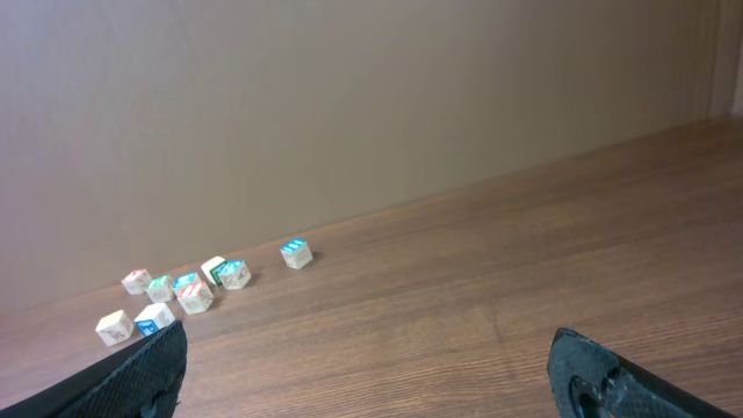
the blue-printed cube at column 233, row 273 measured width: 40 mm
